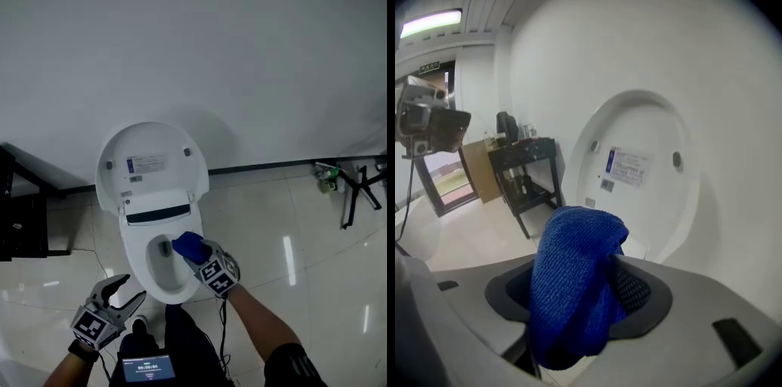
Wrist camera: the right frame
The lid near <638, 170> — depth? about 38.5 centimetres
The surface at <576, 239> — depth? about 7.5 centimetres
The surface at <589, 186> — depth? about 54.7 centimetres
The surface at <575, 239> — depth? about 7.5 centimetres
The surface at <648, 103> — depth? about 29.1 centimetres
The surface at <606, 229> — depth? about 8.0 centimetres
